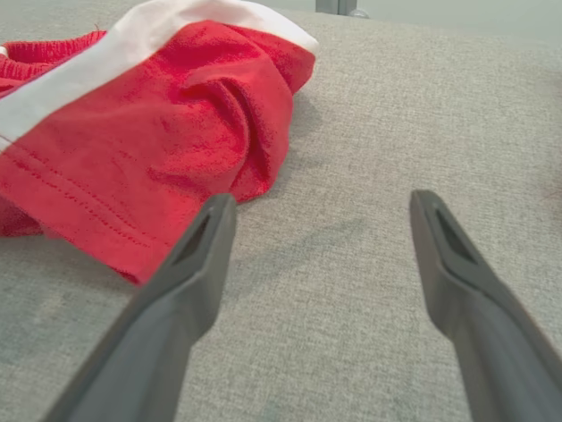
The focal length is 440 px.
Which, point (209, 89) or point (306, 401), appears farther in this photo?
point (209, 89)

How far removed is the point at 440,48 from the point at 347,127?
13.5 centimetres

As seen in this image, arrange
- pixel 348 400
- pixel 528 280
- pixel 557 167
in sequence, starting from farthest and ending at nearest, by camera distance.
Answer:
pixel 557 167
pixel 528 280
pixel 348 400

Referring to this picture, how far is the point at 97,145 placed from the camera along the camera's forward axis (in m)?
0.183

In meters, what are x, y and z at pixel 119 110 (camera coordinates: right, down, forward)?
(-0.067, -0.042, 0.185)

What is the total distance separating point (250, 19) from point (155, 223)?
0.358 feet

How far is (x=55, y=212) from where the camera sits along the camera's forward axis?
178 mm

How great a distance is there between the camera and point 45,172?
177 mm

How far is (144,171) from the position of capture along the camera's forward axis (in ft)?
0.624

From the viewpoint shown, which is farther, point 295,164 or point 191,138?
point 295,164

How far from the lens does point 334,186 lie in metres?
0.224

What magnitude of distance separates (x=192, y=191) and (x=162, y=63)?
6.0 centimetres

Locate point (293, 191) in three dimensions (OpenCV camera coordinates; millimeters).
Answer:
(7, -10, 224)

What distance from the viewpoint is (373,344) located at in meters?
0.174

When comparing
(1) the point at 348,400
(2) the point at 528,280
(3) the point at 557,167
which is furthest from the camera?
(3) the point at 557,167

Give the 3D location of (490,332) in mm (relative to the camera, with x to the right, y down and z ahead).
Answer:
(33, 19, 70)

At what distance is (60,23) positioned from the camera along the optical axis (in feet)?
1.232

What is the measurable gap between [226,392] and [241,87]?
12.2 cm

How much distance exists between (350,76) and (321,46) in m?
0.051

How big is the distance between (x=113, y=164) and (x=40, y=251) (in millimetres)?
60

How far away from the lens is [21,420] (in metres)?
0.167

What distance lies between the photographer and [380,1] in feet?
2.174

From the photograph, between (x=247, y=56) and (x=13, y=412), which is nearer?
(x=13, y=412)
